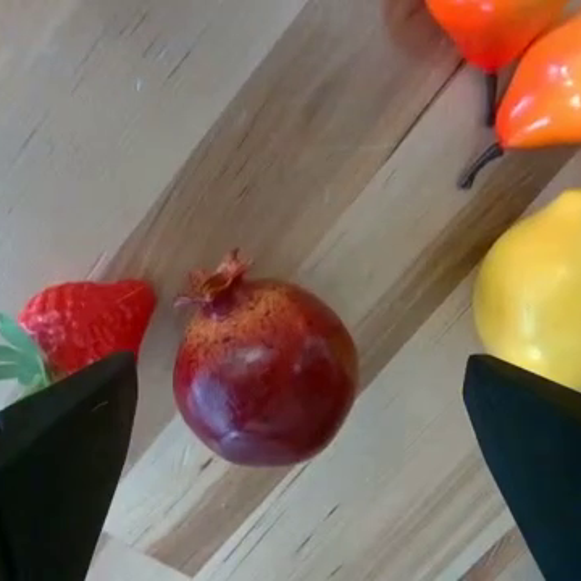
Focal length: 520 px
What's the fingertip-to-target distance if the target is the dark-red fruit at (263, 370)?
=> About 1.1 cm from the dark-red fruit at (263, 370).
